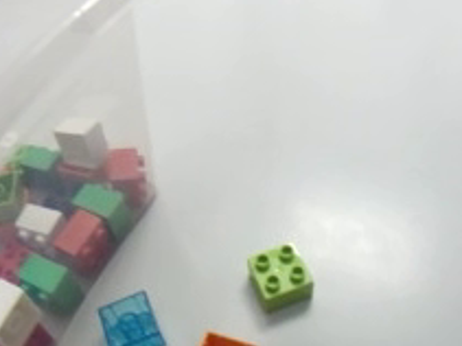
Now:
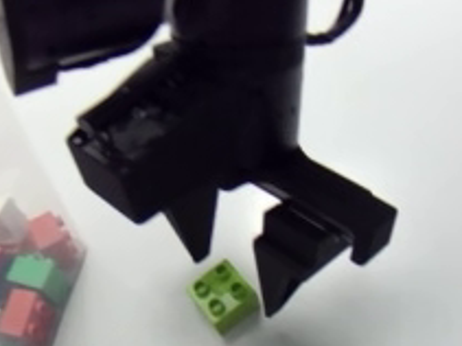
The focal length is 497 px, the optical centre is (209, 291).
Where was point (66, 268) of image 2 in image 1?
[133, 207]
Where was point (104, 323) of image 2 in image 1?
[157, 267]
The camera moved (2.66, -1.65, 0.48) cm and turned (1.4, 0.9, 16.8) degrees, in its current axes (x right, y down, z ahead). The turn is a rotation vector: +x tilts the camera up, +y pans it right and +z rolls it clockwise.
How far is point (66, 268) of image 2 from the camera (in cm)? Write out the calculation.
Same point in image 1: (133, 207)
Lens distortion: small
Without the rotation = (133, 207) rotated by (-1.4, -0.9, -16.8) degrees = (106, 246)
Disparity in x = 106 - 66 = 40 px
Pixels from centre = 106 - 209 = -103 px
Depth = (focal length * move right - pixels from centre * move ahead) / disparity = (497 * 2.66 - (-103) * 0.48) / 40 = (1322.02 - (-49.44)) / 40 = 1371.46 / 40 = 34.3 cm
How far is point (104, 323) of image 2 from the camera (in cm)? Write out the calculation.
Same point in image 1: (157, 267)
Lens distortion: small
Without the rotation = (157, 267) rotated by (-1.4, -0.9, -16.8) degrees = (146, 296)
Disparity in x = 146 - 104 = 42 px
Pixels from centre = 146 - 209 = -63 px
Depth = (focal length * move right - pixels from centre * move ahead) / disparity = (497 * 2.66 - (-63) * 0.48) / 42 = (1322.02 - (-30.24)) / 42 = 1352.26 / 42 = 32.2 cm
